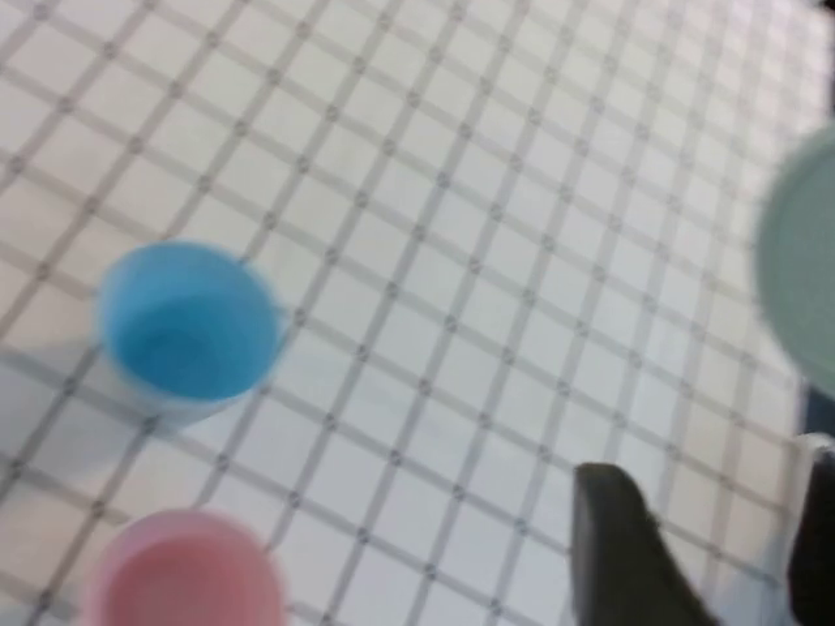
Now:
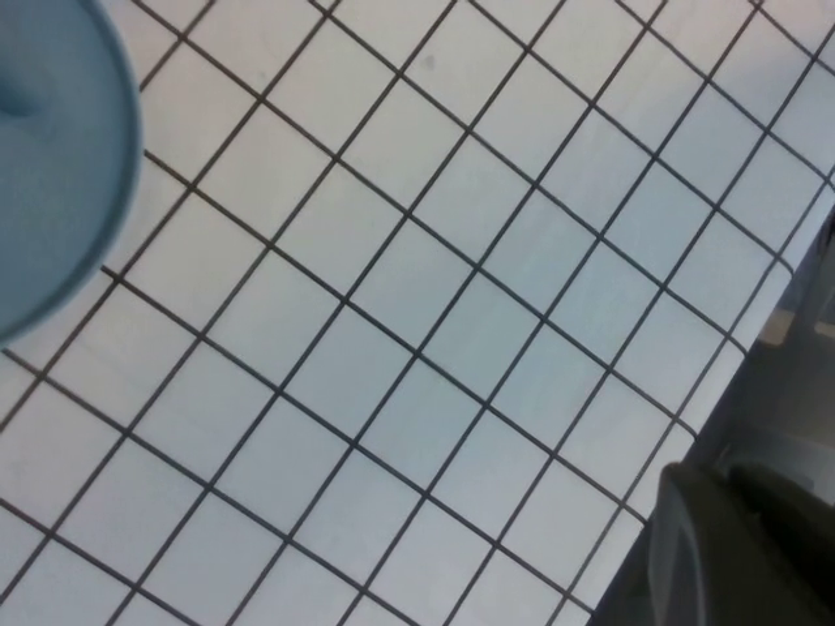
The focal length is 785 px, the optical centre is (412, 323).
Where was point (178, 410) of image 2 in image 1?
out of view
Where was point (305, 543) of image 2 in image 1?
out of view
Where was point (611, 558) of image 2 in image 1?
out of view
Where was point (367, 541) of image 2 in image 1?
out of view
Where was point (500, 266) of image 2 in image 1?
out of view
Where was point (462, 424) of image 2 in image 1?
out of view
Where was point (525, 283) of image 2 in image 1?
out of view
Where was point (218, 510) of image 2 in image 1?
out of view
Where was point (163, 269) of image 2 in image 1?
out of view
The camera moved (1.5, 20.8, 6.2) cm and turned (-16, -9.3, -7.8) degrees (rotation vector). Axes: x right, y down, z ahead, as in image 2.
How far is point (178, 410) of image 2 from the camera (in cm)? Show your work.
Match in image 1: out of view, so can't triangulate
Depth ≈ 33.4 cm
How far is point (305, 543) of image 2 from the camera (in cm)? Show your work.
Match in image 1: out of view, so can't triangulate
Depth ≈ 34.8 cm
